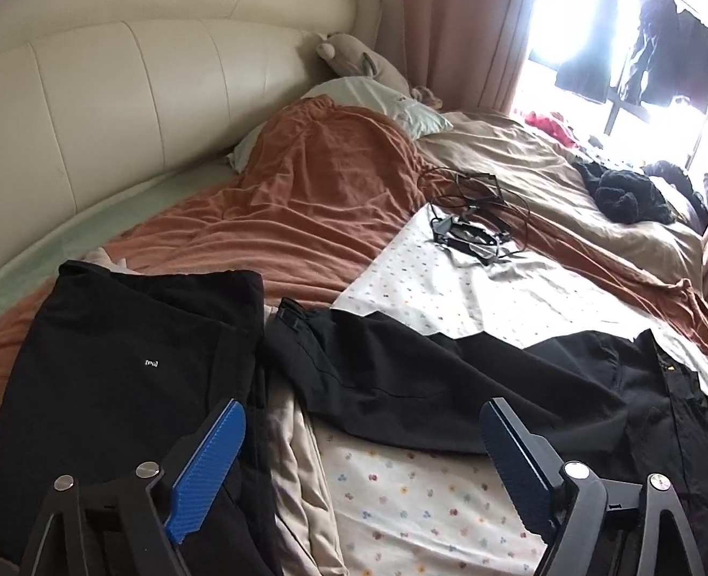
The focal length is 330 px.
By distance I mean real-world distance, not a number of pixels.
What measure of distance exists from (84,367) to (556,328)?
0.655 meters

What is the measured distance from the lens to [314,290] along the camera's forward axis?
17.26 inches

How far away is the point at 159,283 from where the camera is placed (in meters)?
0.324

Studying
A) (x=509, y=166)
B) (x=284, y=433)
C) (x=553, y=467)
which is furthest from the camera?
(x=509, y=166)

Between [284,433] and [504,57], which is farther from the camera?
[504,57]

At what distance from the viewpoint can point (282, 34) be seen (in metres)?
0.773

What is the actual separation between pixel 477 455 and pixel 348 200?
52.6 centimetres

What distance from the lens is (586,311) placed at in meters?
0.553

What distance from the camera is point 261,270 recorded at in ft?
1.517

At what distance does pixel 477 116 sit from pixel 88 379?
4.727 feet

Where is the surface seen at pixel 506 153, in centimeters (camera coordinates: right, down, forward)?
(54.2, -48.8, 102.5)

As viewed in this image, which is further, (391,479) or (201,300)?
(201,300)

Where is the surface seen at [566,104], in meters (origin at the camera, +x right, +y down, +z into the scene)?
(1.344, -1.207, 1.560)

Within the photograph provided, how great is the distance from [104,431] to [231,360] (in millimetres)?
126

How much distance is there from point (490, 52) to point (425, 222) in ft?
3.449

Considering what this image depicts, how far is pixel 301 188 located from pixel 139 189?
0.366m

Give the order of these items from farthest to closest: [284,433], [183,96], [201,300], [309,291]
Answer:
[183,96], [309,291], [201,300], [284,433]

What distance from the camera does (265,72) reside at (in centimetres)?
76.0

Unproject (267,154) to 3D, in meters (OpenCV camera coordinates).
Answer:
(-0.194, -0.302, 0.684)

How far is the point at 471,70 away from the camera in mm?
1155

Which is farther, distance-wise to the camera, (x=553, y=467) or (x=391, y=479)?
(x=391, y=479)

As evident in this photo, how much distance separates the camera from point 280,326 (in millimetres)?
298

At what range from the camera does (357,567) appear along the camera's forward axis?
18.6 centimetres
